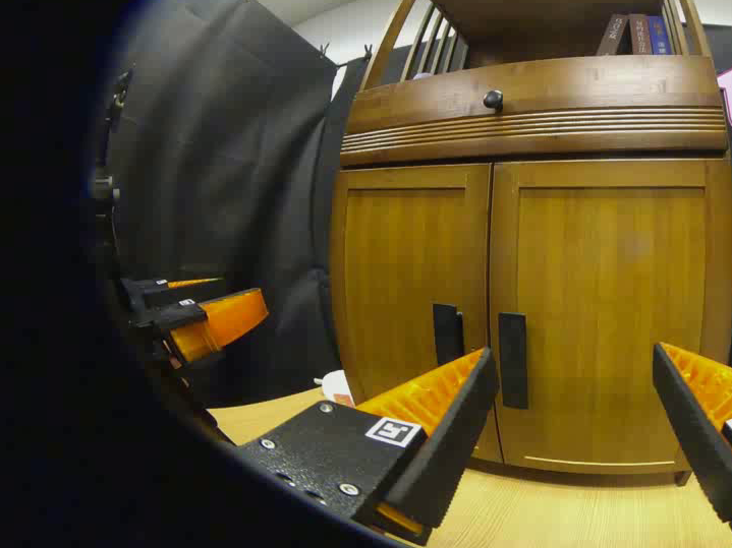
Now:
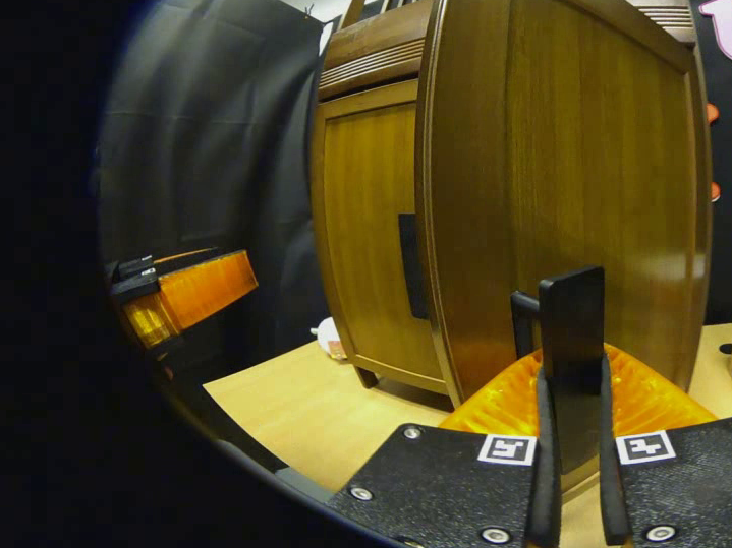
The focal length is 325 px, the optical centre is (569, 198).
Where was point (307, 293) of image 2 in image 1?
[307, 340]
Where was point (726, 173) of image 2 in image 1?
out of view
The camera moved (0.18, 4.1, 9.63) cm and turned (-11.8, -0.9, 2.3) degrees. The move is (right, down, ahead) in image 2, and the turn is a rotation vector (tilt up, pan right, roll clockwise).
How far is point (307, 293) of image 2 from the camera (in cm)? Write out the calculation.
Same point in image 1: (307, 340)
Lens distortion: too large to triangulate
Depth by eye ≈ 80.8 cm
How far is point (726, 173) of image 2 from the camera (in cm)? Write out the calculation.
Same point in image 1: out of view, so can't triangulate
Depth by eye ≈ 74.6 cm
